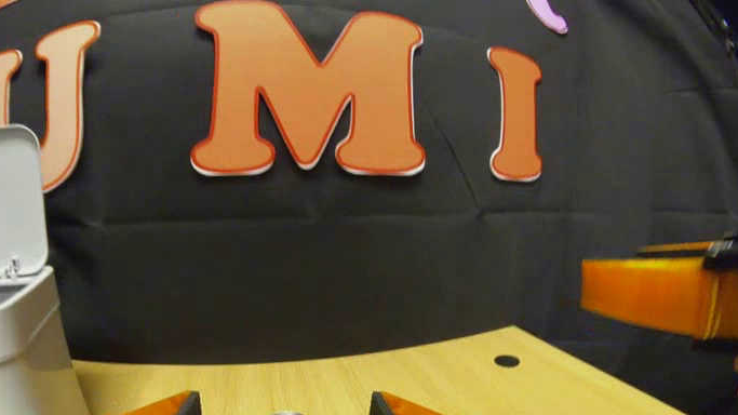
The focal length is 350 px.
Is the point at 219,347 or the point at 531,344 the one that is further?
the point at 531,344

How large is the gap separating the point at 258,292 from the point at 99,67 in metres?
0.509

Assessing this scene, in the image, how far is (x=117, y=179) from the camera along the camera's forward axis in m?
0.421

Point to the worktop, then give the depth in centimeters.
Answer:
[542, 406], 45.1 centimeters

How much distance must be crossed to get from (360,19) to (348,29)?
3.6 cm

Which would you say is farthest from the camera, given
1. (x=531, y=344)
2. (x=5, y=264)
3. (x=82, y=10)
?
(x=531, y=344)

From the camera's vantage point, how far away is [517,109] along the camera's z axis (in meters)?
0.660

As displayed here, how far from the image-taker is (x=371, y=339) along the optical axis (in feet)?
2.075

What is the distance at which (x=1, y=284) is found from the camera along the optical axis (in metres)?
0.233

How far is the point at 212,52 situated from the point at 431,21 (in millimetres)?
406

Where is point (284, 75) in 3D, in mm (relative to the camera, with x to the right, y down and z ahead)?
(-118, -235, 488)

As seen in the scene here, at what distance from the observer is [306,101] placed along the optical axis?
19.91 inches

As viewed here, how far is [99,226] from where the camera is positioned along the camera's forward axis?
1.378 ft

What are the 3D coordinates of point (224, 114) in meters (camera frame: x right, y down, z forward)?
(-0.206, -0.163, 0.463)

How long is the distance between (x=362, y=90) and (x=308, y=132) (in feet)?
0.402

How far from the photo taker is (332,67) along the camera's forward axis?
1.685 feet

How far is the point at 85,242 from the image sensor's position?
0.414 metres

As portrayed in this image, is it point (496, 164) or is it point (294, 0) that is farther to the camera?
point (496, 164)
